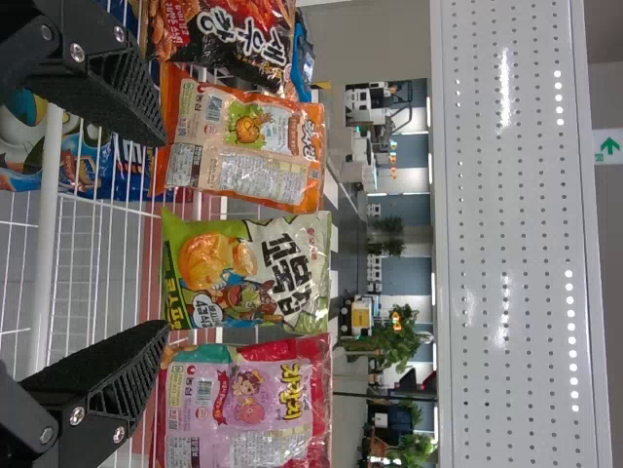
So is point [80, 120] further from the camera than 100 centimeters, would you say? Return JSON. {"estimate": false}
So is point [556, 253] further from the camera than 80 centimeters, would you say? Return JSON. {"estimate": false}
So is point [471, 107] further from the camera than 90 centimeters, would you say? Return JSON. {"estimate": false}
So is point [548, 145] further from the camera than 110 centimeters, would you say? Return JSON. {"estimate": false}
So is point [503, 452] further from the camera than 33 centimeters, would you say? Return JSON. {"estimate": true}
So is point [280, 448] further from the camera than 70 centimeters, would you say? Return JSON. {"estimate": false}
